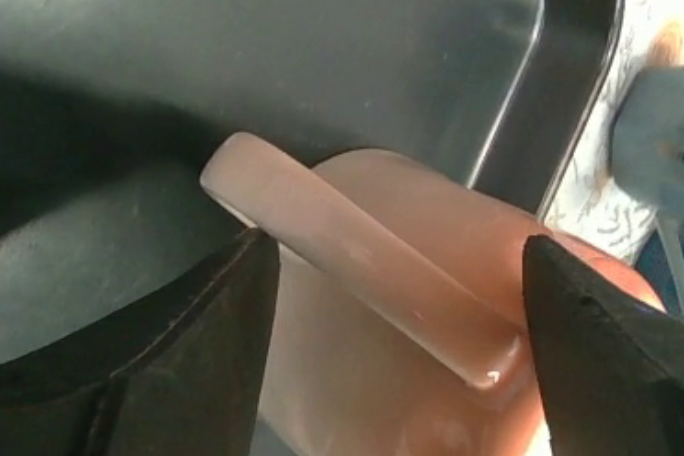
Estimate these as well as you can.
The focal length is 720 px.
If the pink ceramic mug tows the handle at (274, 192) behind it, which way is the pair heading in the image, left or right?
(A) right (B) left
A
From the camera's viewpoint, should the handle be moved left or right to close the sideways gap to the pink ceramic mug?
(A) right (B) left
A
